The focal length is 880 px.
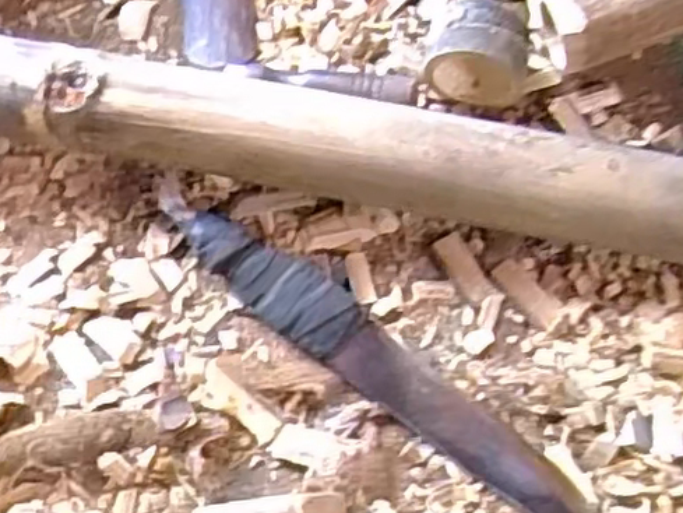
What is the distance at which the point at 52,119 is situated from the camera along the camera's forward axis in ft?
1.498

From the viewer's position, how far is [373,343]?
0.468 meters

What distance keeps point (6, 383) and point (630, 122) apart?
37.5 centimetres

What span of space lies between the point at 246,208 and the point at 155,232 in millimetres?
52

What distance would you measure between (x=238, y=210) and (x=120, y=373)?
0.108 m

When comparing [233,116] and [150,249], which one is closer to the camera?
[233,116]

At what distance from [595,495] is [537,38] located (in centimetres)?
25.9

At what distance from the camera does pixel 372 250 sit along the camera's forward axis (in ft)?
1.617

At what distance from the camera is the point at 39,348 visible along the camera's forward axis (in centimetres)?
47.9

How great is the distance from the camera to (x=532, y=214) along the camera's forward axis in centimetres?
44.7

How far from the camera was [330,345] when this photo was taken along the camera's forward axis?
467mm

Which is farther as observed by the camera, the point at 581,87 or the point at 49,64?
the point at 581,87

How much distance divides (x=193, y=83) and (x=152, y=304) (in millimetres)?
122

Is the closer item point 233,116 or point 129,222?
point 233,116

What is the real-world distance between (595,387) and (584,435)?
0.025m

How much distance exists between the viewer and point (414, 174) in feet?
1.463

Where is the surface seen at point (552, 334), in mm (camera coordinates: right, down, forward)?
(113, 42, 474)

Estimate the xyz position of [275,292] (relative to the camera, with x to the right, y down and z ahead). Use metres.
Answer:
(-0.035, 0.019, 0.468)

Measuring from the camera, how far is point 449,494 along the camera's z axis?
45.6cm

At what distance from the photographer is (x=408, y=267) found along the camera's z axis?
490 millimetres

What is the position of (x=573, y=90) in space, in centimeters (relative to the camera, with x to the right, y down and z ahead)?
(13.6, -9.7, 50.8)
